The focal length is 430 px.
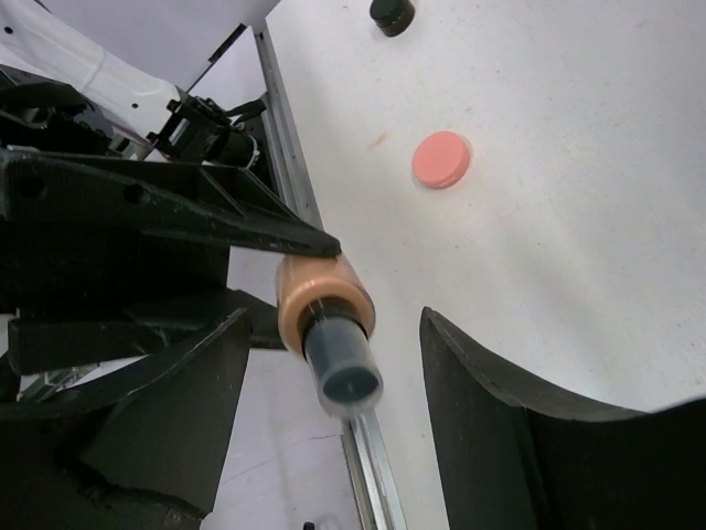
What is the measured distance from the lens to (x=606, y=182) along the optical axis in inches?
13.11

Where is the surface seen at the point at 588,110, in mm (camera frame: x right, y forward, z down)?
(196, 356, -134)

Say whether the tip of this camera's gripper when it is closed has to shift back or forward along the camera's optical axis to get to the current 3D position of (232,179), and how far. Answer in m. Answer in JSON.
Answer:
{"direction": "forward", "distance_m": 0.065}

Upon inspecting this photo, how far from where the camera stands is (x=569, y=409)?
2.65 inches

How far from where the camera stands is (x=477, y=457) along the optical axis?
8.6 centimetres

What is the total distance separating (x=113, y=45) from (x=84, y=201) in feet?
2.506

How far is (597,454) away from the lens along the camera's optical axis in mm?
48

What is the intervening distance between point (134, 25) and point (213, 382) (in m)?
0.834

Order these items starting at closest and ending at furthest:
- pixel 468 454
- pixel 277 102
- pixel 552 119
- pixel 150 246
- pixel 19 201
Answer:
pixel 468 454, pixel 19 201, pixel 150 246, pixel 552 119, pixel 277 102

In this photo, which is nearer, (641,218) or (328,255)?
(328,255)

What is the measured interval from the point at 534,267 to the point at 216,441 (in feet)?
0.991

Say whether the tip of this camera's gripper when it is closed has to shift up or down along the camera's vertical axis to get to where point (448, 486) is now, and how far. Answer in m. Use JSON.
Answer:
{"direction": "down", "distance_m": 0.038}

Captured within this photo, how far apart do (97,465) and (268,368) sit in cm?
45.3

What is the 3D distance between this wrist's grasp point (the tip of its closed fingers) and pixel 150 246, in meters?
0.106

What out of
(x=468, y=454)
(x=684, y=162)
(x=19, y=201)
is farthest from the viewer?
(x=684, y=162)

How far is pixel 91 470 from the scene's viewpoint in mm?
60

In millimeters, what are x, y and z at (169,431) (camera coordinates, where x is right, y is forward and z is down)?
(-37, 85, 32)

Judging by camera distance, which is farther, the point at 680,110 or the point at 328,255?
the point at 680,110

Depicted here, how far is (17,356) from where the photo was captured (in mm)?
162

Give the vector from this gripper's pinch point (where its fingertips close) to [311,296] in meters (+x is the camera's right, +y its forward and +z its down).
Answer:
(-0.009, 0.005, -0.008)

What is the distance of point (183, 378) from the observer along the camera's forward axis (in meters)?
0.092

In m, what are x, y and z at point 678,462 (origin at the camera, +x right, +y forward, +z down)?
(0.029, 0.038, 0.017)

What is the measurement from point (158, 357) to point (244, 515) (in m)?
0.445

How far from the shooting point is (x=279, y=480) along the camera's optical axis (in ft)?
1.466

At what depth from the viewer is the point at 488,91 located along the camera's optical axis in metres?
0.422

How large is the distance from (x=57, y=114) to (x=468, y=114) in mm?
346
